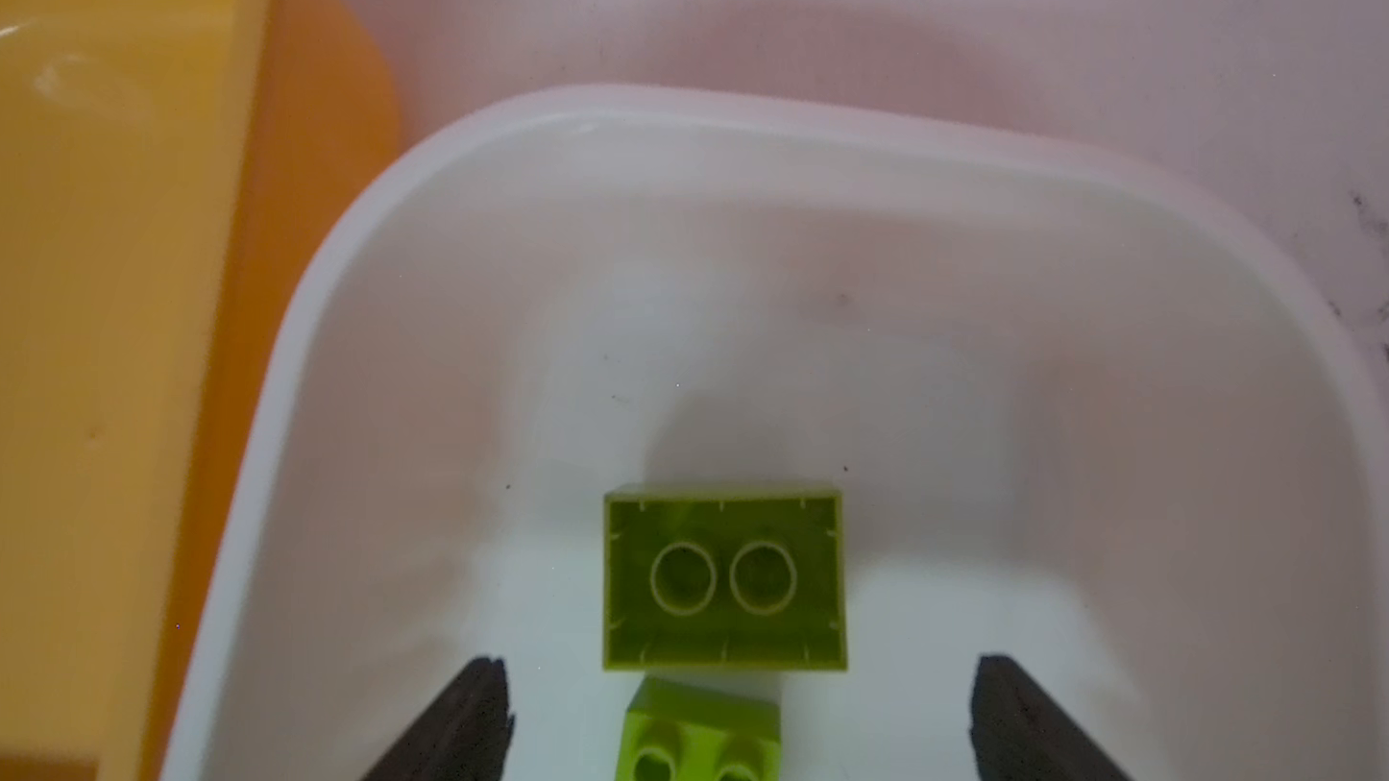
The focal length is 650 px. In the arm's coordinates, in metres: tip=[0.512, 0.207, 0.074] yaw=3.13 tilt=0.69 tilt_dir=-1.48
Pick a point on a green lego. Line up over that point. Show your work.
Green lego: pixel (700, 742)
Where the gripper would land: (736, 640)
Gap right in the image ≈ -0.007 m
Gap up in the image ≈ -0.018 m
Image right, in the arm's axes = (cos(yaw), sin(yaw)) = (cos(3.13), sin(3.13)) = (-1.000, 0.012)
Image up, in the arm's axes = (-sin(yaw), cos(yaw)) = (-0.012, -1.000)
Move = gap right · image right + gap up · image up = -0.007 · (-1.000, 0.012) + (-0.018) · (-0.012, -1.000) = (0.007, 0.018) m
Goal = tip + move = (0.512, 0.207) + (0.007, 0.018) = (0.519, 0.225) m
Length of the move = √(0.007² + 0.018²) = 0.019 m
Lined up already (within 0.02 m)? 0.019 < 0.02, so yes
